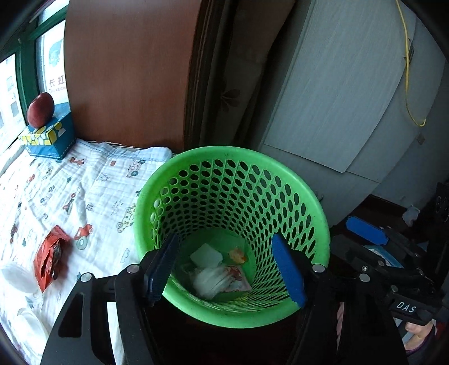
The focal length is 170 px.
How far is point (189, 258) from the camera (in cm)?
36.7
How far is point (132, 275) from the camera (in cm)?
6.7
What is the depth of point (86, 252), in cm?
17.6
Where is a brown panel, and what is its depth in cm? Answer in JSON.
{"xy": [126, 70], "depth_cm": 20.1}
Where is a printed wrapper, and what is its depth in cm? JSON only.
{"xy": [238, 279], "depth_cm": 34.3}
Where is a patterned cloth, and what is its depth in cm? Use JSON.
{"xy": [93, 179], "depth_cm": 25.5}
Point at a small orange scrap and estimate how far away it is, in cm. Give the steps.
Position in the image: (238, 255)
Endpoints: (232, 249), (244, 263)
Size in pixels = √((244 - 232)² + (263 - 249)²) = 18 px
Actual size ≈ 4.4 cm
Distance from the camera = focal length × actual size / size in pixels = 170 × 4.4 / 18 = 41.6 cm
